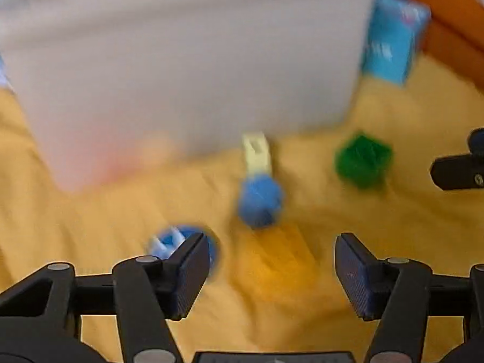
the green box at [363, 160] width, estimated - 3.6 centimeters
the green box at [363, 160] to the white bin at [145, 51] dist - 16.1 centimeters
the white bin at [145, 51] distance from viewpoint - 21.7 centimeters
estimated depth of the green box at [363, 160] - 27.5 centimeters
